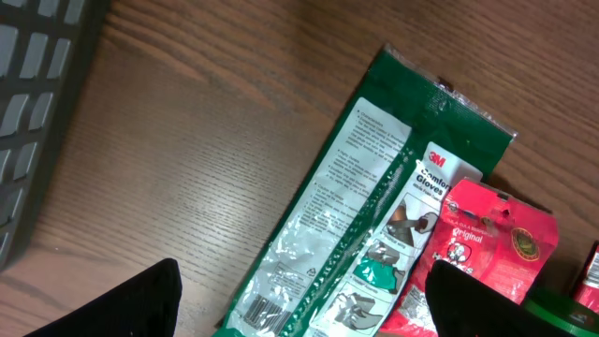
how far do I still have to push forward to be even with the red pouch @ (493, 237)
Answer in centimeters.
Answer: 12.9 cm
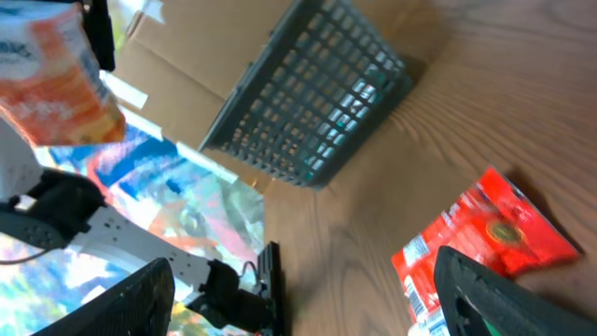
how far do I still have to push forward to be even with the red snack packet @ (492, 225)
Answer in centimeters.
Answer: 16.5 cm
